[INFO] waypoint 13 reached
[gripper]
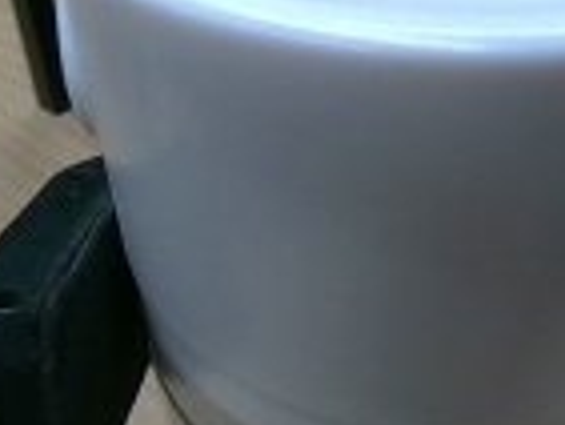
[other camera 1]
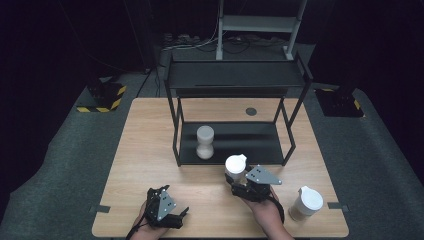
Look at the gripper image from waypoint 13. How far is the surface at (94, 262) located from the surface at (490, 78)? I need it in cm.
Straight line: 4.8 cm.

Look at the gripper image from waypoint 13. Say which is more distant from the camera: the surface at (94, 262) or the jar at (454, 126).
Probably the surface at (94, 262).

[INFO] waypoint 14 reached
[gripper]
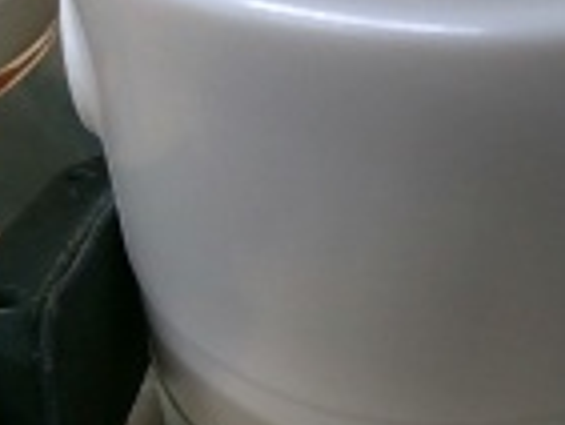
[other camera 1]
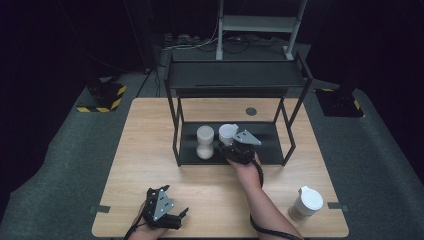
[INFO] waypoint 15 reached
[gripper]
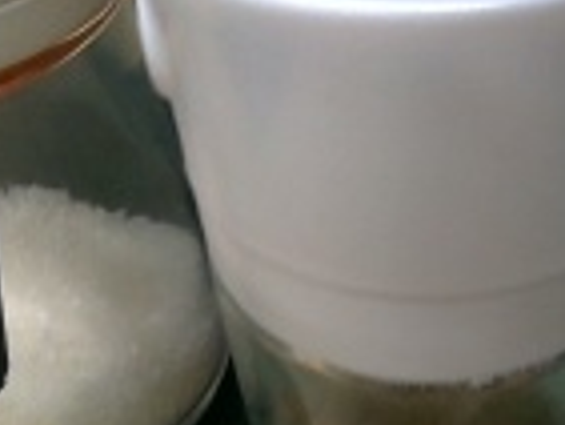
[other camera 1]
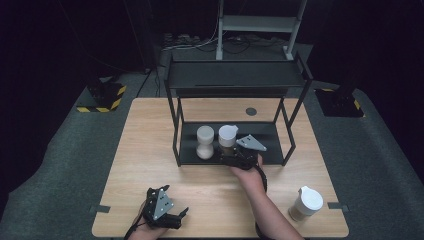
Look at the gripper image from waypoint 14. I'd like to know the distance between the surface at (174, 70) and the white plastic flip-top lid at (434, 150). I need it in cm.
Around 1.4 cm.

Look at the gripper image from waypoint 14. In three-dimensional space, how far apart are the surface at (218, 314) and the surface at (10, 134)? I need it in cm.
Close to 6.1 cm.

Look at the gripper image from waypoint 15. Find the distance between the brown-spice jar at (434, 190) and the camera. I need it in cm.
It's 7.8 cm away.

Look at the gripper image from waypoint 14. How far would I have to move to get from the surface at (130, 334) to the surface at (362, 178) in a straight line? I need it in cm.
My estimate is 5.0 cm.

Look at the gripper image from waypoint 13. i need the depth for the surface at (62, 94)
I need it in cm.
The surface at (62, 94) sits about 29.5 cm away.

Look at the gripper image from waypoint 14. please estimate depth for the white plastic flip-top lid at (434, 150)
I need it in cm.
I'd estimate 4.2 cm.

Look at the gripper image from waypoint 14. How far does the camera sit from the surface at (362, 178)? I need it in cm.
Looks like 4.5 cm.

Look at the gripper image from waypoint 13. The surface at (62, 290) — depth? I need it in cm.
Depth: 7.3 cm.

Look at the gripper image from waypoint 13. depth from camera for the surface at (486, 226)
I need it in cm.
I'd say 4.6 cm.

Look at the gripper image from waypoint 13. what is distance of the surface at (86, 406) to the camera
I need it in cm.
Looks like 7.8 cm.

